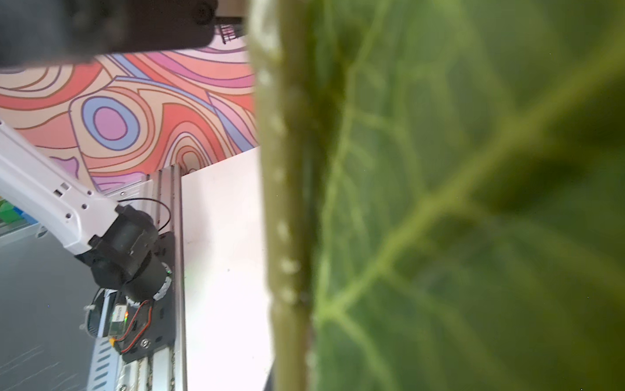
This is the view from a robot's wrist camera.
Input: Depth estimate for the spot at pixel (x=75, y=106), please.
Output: Roughly 55.9 centimetres
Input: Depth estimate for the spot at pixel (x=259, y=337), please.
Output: Roughly 41.1 centimetres
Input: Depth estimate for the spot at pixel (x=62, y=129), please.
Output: Roughly 57.6 centimetres
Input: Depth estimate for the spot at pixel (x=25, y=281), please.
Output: Roughly 53.8 centimetres
